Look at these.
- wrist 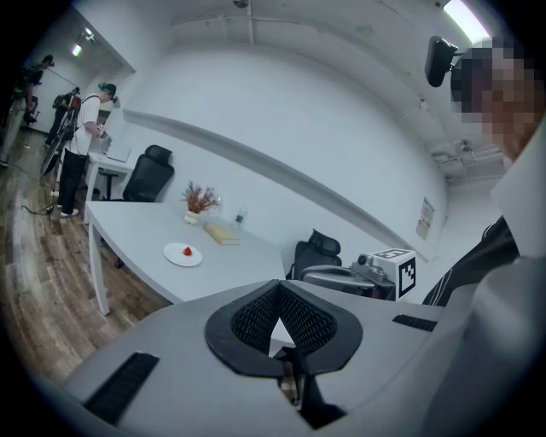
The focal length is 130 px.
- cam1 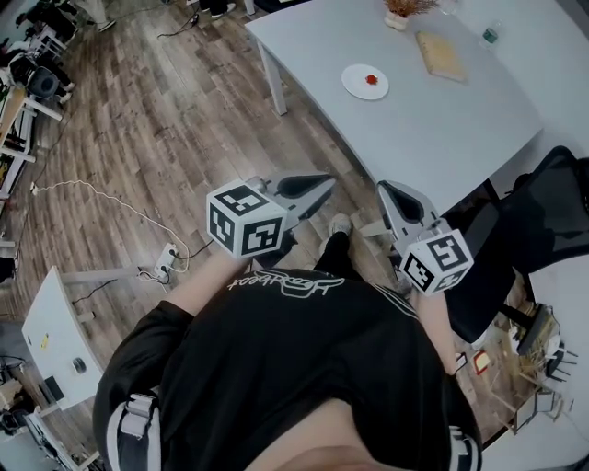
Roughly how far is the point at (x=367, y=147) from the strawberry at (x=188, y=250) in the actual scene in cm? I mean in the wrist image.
~168.8 centimetres
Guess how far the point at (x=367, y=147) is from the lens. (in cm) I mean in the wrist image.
~107.8 centimetres
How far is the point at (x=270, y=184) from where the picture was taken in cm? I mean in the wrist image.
~123.0 centimetres
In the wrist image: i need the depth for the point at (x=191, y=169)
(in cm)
~117.1 centimetres
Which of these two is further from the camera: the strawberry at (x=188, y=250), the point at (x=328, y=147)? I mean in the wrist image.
The point at (x=328, y=147)
